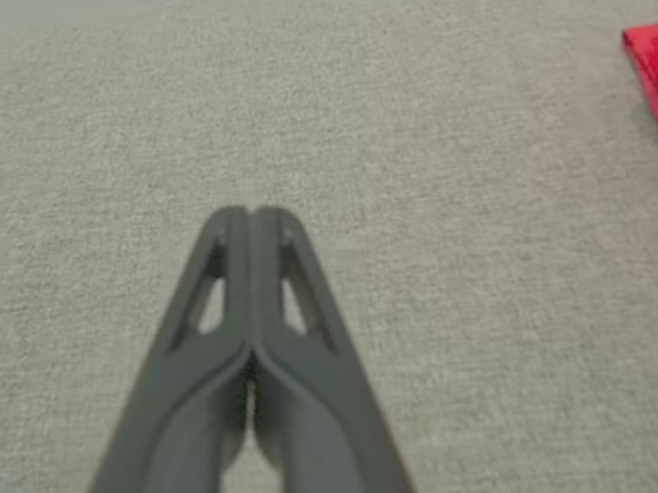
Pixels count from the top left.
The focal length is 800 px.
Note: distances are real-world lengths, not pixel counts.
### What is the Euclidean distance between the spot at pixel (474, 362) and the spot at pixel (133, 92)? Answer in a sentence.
Between the spot at pixel (474, 362) and the spot at pixel (133, 92), the distance is 19.0 centimeters.

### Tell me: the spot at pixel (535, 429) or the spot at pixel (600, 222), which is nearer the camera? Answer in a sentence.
Between the spot at pixel (535, 429) and the spot at pixel (600, 222), the lens is nearest to the spot at pixel (535, 429).

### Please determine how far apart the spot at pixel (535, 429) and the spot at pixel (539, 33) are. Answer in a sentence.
The Euclidean distance from the spot at pixel (535, 429) to the spot at pixel (539, 33) measures 17.8 centimeters.

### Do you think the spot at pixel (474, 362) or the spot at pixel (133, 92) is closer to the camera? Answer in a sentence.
Looking at the spot at pixel (474, 362) and the spot at pixel (133, 92), the camera sits closer to the spot at pixel (474, 362).

